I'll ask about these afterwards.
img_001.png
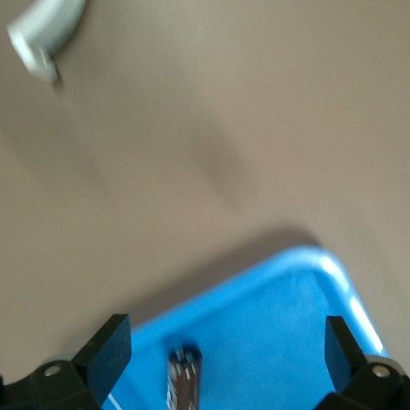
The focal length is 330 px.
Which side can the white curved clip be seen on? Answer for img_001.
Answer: left
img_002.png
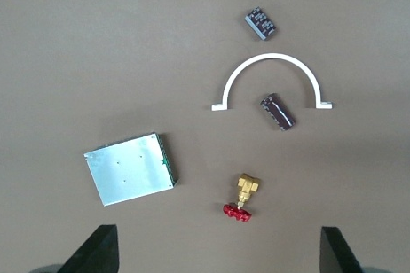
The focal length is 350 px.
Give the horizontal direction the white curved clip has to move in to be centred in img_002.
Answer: left
